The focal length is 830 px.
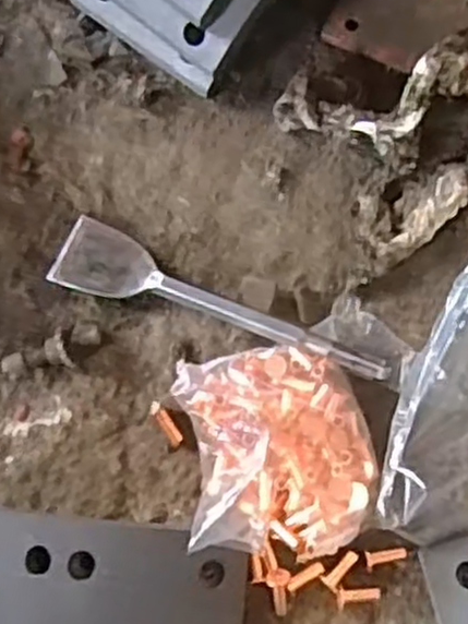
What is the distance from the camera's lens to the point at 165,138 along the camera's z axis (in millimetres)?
589

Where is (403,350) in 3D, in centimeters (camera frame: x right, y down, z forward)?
(11.0, 2.5, 54.2)

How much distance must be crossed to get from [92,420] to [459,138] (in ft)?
1.03

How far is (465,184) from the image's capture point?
1.762 feet

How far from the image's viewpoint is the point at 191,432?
0.55m

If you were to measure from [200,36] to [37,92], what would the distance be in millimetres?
141

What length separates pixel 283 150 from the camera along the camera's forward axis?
1.882 ft

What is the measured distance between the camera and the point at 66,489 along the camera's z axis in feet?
1.80

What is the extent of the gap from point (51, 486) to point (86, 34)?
32.0cm

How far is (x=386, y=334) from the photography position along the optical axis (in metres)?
0.55

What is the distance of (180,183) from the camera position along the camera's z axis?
0.58 metres

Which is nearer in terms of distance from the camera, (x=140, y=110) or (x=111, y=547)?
(x=111, y=547)

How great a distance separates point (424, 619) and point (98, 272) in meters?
0.30

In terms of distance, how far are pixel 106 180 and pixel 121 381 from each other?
14.2 centimetres

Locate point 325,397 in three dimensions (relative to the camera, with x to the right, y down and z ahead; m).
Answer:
(0.058, 0.053, 0.529)

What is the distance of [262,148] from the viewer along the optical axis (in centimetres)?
57.5

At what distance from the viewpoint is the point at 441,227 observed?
0.54 meters

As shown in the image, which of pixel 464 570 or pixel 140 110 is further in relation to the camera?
pixel 140 110

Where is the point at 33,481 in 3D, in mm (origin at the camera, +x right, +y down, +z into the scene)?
(-127, 107, 550)

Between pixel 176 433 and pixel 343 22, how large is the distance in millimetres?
309
